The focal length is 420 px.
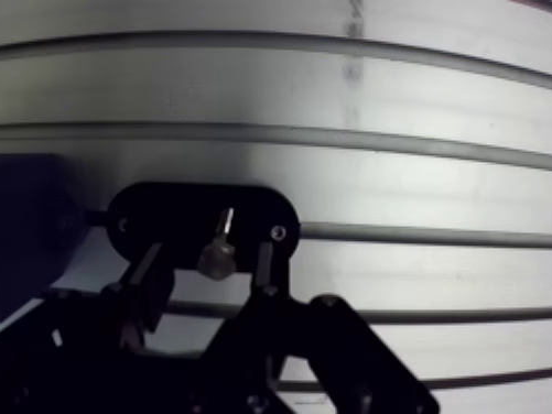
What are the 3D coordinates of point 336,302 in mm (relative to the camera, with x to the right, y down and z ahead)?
(18, 29, 125)

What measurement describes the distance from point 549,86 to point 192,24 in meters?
0.214

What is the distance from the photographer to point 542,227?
0.225m

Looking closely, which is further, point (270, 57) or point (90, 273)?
point (90, 273)

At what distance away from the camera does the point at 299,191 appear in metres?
0.222

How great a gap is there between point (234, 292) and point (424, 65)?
0.539 ft

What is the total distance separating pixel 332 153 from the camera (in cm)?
21.9

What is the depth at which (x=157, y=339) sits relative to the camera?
0.239m

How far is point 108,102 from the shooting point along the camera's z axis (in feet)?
0.704

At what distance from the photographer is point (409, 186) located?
0.726ft

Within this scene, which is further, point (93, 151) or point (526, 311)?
point (526, 311)

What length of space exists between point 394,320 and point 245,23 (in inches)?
7.45

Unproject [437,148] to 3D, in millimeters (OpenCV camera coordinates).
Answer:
(91, -34, 224)

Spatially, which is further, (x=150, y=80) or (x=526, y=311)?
(x=526, y=311)

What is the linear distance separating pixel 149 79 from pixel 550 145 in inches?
9.30

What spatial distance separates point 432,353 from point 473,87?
0.534 feet

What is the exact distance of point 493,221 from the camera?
0.225m

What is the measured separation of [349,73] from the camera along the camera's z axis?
0.211 metres

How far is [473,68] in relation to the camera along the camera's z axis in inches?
8.44

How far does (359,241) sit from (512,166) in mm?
103

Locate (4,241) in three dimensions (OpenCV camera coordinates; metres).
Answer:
(-0.130, 0.016, 0.171)
